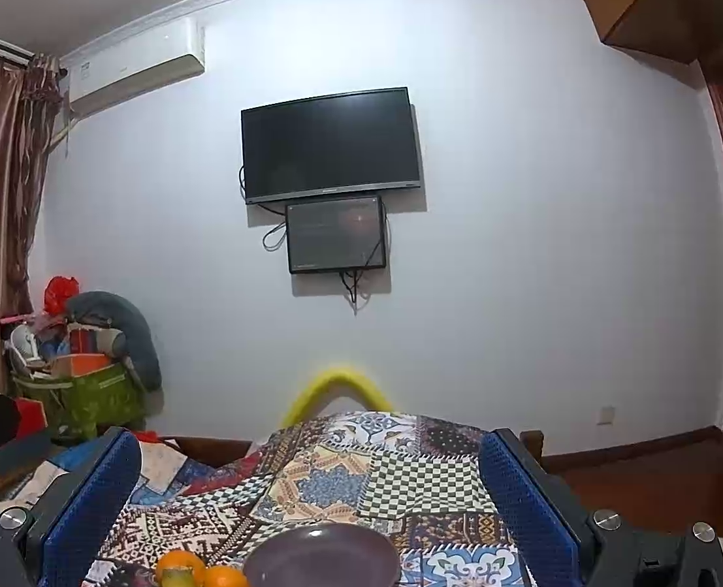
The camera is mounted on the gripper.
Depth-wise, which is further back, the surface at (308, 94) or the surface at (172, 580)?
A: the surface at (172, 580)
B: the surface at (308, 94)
B
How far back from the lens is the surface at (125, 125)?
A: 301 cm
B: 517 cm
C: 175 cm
C
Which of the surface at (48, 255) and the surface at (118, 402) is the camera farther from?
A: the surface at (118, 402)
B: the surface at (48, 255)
B
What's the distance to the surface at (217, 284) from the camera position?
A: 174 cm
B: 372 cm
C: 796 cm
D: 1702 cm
A
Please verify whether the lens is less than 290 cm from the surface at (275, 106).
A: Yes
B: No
A
